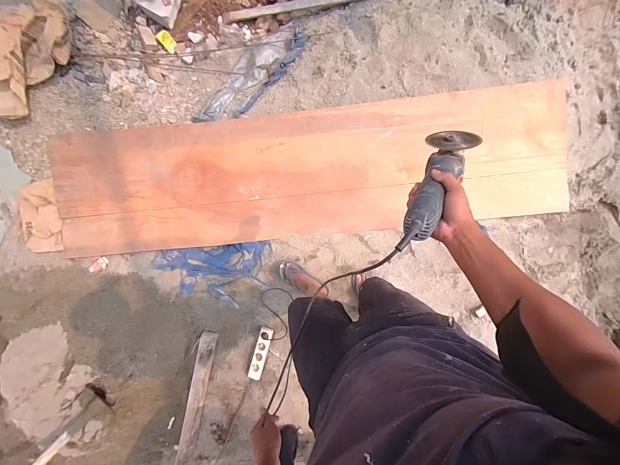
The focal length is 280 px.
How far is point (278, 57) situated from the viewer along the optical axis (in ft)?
4.660

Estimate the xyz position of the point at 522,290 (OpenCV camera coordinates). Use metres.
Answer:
(0.276, 0.075, 0.357)

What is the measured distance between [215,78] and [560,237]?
6.281 ft

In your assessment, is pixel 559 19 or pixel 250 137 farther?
pixel 559 19

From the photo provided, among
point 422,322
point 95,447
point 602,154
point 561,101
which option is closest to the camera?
point 422,322

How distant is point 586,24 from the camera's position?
1.593 meters

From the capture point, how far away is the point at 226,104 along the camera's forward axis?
1431 mm

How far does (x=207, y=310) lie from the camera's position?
1.331 metres

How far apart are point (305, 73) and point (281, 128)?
0.334 m

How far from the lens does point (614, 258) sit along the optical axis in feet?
4.810

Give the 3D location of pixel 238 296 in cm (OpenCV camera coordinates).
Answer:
(-34.5, 31.1, 133.6)

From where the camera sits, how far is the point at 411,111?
51.50 inches

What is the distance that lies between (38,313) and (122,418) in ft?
1.966

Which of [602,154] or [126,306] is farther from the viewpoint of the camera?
[602,154]

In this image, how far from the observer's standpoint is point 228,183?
4.389 feet

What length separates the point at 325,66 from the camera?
4.513ft

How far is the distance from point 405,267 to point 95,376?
4.843 feet

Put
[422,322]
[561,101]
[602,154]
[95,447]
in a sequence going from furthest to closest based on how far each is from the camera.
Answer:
[602,154]
[561,101]
[95,447]
[422,322]

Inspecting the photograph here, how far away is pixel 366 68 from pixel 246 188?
2.686ft

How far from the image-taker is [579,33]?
156.3cm

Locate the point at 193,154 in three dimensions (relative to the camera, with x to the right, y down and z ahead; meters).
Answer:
(-0.569, -0.382, 1.346)

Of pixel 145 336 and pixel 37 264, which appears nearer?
pixel 145 336

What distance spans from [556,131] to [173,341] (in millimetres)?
1990
